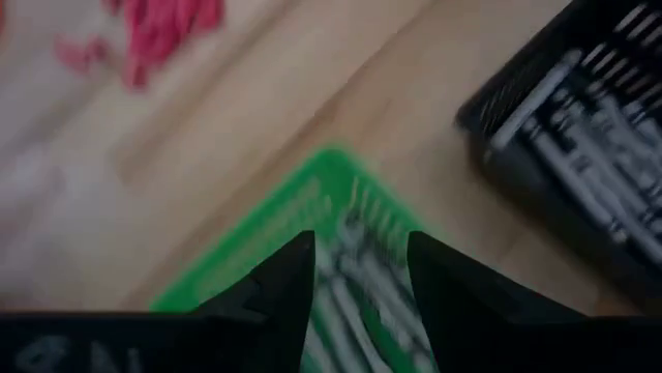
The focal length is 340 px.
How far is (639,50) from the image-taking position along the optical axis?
0.165 m

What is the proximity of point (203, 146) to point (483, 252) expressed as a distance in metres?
0.184

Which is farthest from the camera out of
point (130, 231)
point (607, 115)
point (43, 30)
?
point (43, 30)

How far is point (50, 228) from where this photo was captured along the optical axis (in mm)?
219

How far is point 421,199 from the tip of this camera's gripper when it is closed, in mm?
97

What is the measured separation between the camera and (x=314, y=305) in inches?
7.25

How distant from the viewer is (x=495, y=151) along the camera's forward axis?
151 mm

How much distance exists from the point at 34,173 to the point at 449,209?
0.915ft

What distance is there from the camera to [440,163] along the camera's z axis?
7.90 inches

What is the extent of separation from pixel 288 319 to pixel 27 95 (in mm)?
301

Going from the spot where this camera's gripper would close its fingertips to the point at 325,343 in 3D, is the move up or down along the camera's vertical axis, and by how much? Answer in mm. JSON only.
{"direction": "down", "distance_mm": 63}

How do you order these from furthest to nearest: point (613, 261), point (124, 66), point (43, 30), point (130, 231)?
point (43, 30)
point (124, 66)
point (130, 231)
point (613, 261)

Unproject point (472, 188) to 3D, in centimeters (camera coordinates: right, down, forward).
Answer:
(8.1, -0.1, 19.4)

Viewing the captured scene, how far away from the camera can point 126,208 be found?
21.7 centimetres

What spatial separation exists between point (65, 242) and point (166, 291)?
0.080 m

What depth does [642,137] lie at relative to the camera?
17.8 centimetres

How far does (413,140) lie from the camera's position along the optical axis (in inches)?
8.11

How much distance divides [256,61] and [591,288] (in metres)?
0.243

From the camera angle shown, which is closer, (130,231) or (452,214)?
(452,214)

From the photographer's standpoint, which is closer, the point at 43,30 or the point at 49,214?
the point at 49,214

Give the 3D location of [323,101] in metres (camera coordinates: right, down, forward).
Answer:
(-0.007, -0.058, 0.220)

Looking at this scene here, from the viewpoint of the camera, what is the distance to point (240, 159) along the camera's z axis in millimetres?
216

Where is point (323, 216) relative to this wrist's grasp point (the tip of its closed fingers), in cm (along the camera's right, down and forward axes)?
(-1.6, -0.3, 8.9)

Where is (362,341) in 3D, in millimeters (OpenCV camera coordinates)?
(15, 80, 177)

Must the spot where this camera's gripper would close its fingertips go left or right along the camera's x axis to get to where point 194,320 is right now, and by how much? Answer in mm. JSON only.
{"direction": "left", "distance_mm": 24}

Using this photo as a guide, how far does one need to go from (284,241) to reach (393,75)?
12.7 cm
